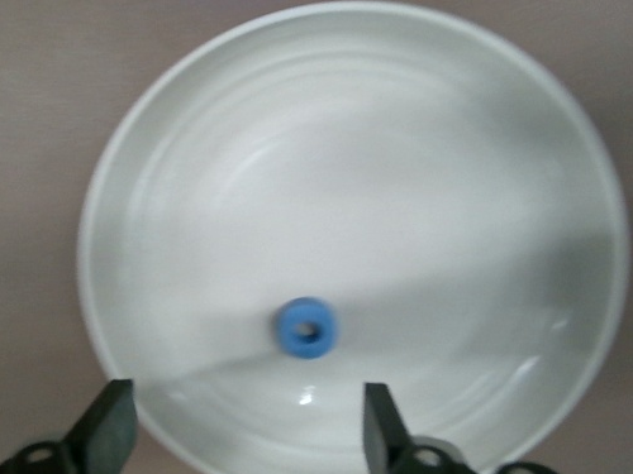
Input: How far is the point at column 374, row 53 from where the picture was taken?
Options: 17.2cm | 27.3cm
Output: 17.2cm
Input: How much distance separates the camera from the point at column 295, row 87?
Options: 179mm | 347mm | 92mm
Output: 179mm
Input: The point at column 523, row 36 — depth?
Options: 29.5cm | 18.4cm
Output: 18.4cm
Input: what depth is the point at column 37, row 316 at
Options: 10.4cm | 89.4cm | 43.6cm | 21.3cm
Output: 21.3cm
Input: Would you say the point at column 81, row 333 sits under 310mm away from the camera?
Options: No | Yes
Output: Yes
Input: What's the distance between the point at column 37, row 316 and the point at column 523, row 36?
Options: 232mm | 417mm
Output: 232mm
